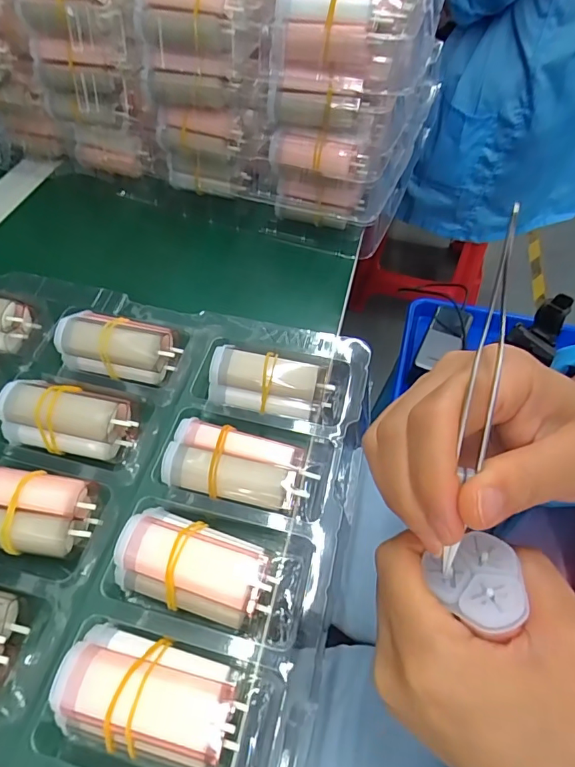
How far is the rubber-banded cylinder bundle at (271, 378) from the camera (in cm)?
25.7
